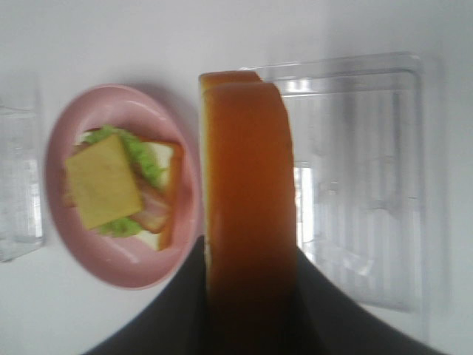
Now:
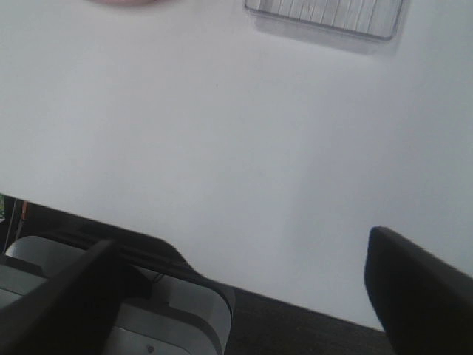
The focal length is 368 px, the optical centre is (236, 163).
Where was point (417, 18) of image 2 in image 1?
[461, 263]
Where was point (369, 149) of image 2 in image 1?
out of view
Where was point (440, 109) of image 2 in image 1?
out of view
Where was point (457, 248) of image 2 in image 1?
out of view
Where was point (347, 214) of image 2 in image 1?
out of view
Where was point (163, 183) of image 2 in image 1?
out of view
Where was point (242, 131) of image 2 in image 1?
out of view
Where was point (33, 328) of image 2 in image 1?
on the gripper
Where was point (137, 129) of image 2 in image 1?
out of view
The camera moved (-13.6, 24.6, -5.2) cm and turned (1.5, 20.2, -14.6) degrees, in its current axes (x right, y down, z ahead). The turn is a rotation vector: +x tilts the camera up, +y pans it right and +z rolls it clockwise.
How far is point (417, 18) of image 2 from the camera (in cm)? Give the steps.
Same point in image 1: (461, 263)
Lens distortion: small
Without the rotation = (461, 263) rotated by (-1.5, -20.2, 14.6) degrees = (283, 293)
Shift in y = 293 − 18 = 275 px
Pixels from centre = 293 − 163 = 130 px
Depth = (focal length × move down − pixels from centre × move ahead) ÷ shift = (368 × 24.6 − 130 × (-5.2)) ÷ 275 = (9052.8 − (-676)) ÷ 275 = 9728.8 ÷ 275 = 35.4 cm
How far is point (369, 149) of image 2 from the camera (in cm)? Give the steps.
Same point in image 1: out of view, so can't triangulate
Depth ≈ 35.4 cm
